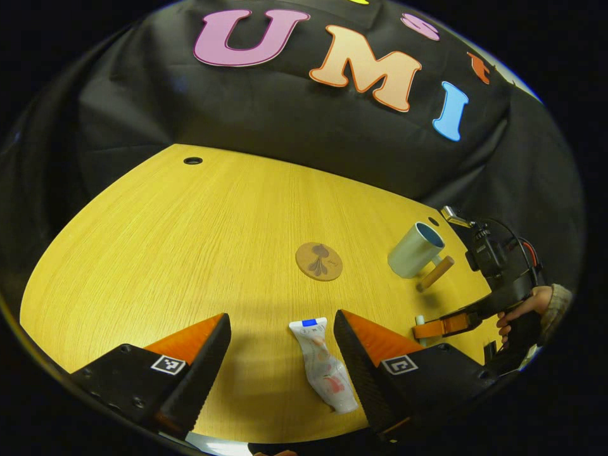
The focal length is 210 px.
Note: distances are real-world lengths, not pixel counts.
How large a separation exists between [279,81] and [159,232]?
20.36 inches

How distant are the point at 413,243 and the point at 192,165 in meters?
0.523

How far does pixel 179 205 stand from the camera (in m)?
0.304

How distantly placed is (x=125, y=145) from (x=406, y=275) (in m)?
0.844

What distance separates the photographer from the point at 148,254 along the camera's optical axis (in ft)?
0.687

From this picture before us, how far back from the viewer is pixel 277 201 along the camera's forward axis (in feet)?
1.351

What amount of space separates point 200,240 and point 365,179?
581 mm

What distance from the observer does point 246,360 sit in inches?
6.27

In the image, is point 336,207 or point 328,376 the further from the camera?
point 336,207

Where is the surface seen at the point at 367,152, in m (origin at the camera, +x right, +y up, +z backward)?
(0.211, 0.278, -0.596)

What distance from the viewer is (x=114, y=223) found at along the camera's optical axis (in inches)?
8.56

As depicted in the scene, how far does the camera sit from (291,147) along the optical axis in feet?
1.879

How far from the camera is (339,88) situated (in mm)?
442

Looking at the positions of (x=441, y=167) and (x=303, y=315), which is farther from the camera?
(x=441, y=167)

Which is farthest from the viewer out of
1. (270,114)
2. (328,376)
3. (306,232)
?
(270,114)

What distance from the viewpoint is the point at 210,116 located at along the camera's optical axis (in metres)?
0.463

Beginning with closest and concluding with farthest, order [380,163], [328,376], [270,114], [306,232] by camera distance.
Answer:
1. [328,376]
2. [306,232]
3. [270,114]
4. [380,163]

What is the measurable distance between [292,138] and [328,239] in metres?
0.383

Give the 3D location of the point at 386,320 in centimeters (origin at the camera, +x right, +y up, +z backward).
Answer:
(12.7, -15.4, -25.6)

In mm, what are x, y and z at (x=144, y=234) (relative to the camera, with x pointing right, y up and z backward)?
(-233, -9, -230)

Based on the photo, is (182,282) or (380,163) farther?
(380,163)

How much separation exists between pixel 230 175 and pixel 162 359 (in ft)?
1.491

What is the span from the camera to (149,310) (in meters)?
0.157
